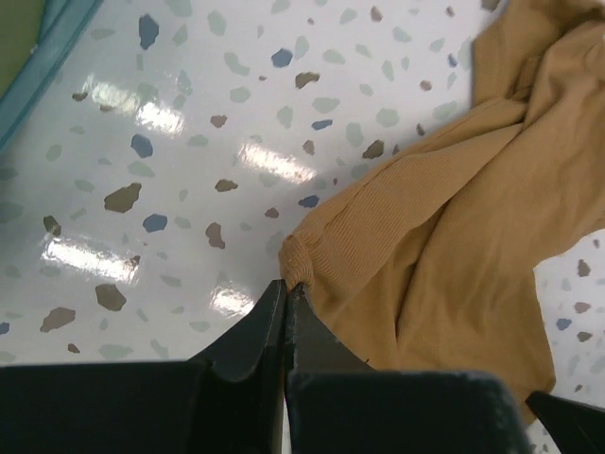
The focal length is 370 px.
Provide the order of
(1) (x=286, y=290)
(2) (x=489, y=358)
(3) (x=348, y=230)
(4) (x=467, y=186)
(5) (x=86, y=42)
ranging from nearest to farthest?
(1) (x=286, y=290)
(3) (x=348, y=230)
(5) (x=86, y=42)
(4) (x=467, y=186)
(2) (x=489, y=358)

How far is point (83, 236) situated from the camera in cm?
23.7

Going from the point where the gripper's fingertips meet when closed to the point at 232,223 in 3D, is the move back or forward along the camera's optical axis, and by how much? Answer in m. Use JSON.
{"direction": "forward", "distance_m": 0.113}

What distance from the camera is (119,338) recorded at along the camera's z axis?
248mm

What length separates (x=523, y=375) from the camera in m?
0.318

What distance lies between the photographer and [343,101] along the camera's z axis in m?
0.275

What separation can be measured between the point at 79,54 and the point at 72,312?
0.539ft

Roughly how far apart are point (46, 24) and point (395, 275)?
28.0 cm

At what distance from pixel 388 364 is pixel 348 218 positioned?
5.50 inches

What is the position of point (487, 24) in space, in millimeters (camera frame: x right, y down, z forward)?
(148, -171, 302)

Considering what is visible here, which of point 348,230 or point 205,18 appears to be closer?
point 348,230

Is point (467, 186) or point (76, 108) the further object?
point (467, 186)

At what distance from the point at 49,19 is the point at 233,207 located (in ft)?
0.501

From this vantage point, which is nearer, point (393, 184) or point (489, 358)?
point (393, 184)

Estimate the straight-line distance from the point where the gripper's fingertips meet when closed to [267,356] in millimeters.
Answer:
69

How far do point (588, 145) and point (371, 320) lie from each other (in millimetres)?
242

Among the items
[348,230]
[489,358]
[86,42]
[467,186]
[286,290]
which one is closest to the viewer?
[286,290]

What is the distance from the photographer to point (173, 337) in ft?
0.845

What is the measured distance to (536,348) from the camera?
322 millimetres

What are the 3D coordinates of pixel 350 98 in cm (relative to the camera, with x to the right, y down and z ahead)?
(3.1, -9.9, 27.6)

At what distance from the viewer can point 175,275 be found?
254 mm

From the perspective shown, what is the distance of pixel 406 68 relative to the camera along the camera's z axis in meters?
0.286

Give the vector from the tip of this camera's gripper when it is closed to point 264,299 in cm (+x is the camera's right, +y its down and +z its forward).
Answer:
(-0.6, -0.2, -2.7)

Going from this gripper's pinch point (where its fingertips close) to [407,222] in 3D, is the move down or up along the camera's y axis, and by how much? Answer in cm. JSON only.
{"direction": "up", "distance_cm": 2.9}

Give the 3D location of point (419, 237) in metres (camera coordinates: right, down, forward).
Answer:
(0.087, 0.006, 0.289)

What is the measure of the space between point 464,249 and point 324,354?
0.244 m

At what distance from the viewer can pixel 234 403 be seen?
45 mm
